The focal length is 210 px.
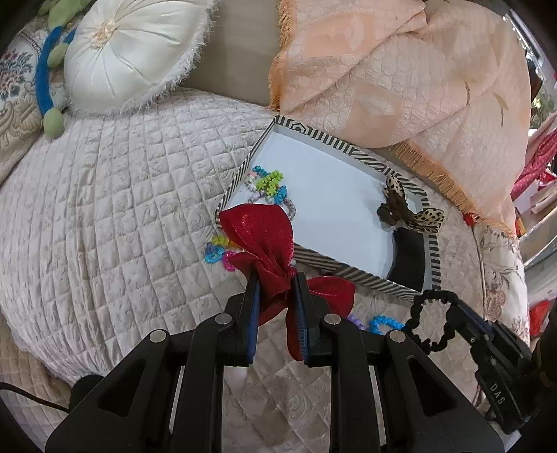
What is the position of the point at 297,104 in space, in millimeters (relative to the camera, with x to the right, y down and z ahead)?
(42, -247, 374)

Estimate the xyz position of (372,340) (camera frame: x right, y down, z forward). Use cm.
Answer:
(3.7, 4.3, 6.9)

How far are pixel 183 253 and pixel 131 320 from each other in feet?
0.314

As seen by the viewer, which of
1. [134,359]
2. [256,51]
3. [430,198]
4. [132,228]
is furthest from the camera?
[430,198]

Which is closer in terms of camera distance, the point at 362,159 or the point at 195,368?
the point at 195,368

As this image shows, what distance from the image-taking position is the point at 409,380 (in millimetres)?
43

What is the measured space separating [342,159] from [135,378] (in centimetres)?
39.9

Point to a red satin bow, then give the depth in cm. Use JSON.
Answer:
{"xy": [260, 230], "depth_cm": 13.7}

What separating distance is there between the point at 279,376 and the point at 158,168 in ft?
0.994

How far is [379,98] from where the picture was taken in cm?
32.3

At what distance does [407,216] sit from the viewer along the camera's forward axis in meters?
0.296

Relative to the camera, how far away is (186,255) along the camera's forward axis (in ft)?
0.723

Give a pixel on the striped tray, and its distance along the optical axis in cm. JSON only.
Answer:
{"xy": [334, 270], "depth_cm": 23.8}

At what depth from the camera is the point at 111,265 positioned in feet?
0.613

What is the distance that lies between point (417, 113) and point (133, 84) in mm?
530

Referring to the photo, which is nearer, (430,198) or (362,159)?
(362,159)

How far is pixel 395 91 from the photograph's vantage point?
30.3 centimetres

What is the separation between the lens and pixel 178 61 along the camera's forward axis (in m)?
0.267

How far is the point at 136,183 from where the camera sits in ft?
0.807
